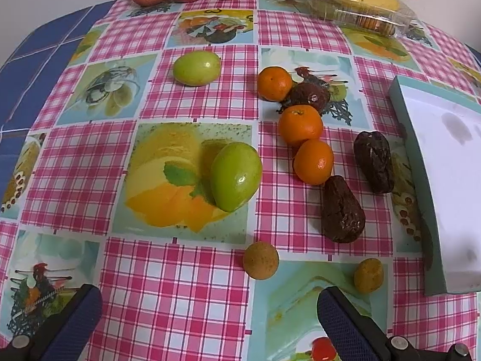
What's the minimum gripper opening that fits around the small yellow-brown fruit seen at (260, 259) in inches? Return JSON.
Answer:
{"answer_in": 1.0}
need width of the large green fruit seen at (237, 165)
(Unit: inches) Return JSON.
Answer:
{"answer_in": 1.5}
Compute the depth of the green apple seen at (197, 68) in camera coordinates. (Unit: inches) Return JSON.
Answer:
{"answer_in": 9.1}
